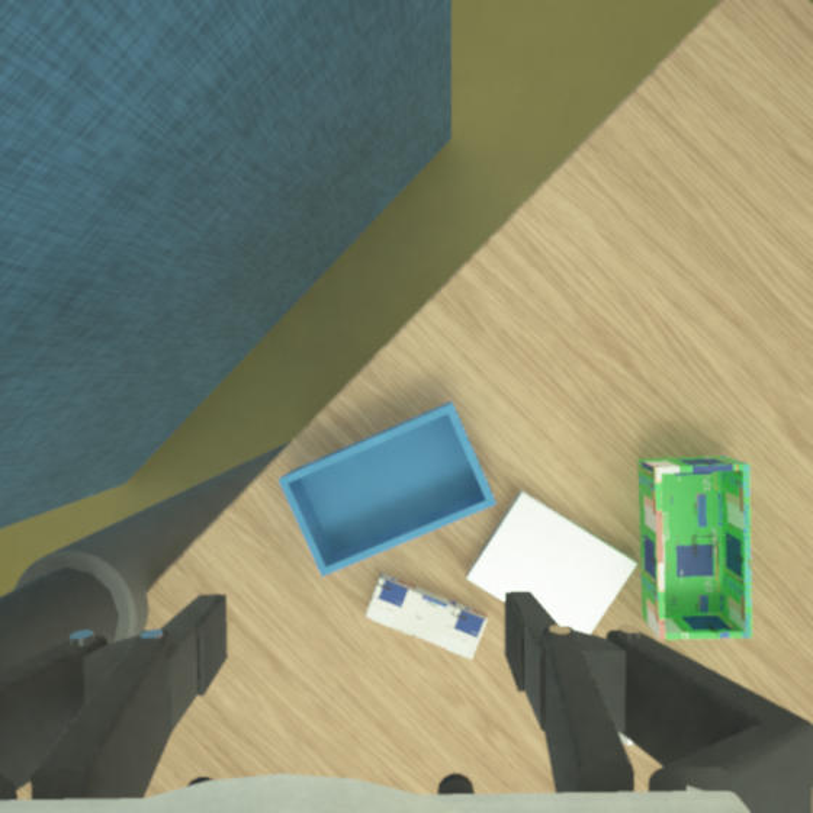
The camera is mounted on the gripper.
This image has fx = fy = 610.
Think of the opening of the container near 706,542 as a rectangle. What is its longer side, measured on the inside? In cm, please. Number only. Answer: 9.9
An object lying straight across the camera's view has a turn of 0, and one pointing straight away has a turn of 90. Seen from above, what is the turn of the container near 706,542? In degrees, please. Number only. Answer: 87
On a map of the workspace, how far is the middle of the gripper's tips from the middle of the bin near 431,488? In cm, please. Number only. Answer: 1.9
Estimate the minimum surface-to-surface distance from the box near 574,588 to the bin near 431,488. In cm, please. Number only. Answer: 1.3
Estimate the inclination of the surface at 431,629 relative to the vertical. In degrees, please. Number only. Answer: 90
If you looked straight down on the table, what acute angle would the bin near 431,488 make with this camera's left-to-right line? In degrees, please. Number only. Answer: 24
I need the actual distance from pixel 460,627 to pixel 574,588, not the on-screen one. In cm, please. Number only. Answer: 7.9
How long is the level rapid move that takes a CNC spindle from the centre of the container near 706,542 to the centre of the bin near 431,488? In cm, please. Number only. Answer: 19.6
